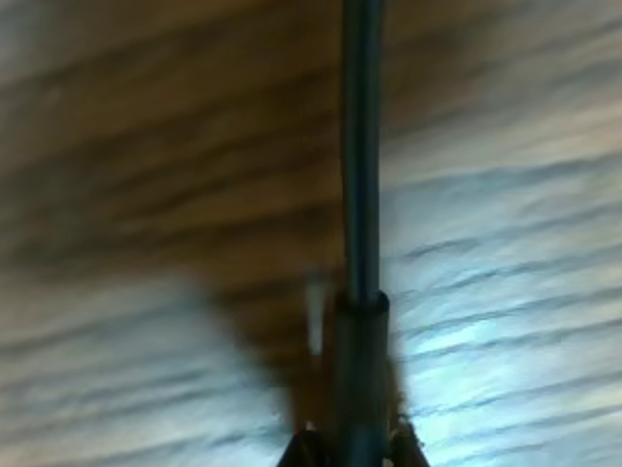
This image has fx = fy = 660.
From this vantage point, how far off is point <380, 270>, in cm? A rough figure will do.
It's roughly 9 cm from the lens.
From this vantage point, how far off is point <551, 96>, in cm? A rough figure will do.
It's roughly 7 cm from the lens.
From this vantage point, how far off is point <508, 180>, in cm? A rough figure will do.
It's roughly 8 cm from the lens.
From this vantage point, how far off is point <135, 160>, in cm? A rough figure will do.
It's roughly 8 cm from the lens.
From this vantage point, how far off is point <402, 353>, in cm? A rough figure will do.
It's roughly 9 cm from the lens.
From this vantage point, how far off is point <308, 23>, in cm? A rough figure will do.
It's roughly 7 cm from the lens.
